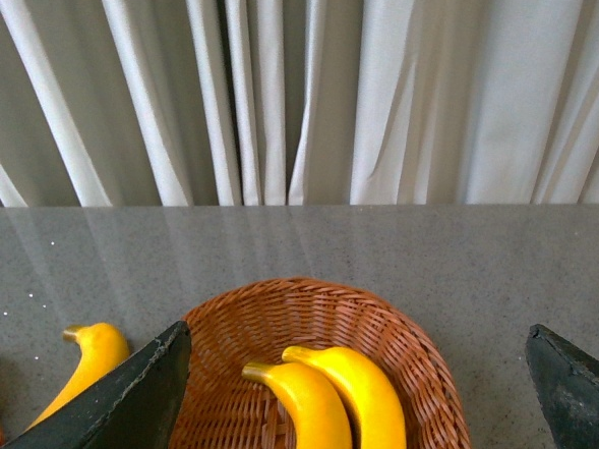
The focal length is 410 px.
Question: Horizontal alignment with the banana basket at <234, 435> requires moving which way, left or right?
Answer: left

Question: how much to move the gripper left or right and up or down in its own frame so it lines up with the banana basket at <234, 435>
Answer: left 8.0 cm, then down 22.0 cm

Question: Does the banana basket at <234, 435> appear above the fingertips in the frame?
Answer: no

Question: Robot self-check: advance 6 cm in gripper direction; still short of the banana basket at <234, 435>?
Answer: yes

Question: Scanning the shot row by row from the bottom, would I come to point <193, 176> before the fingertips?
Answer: no

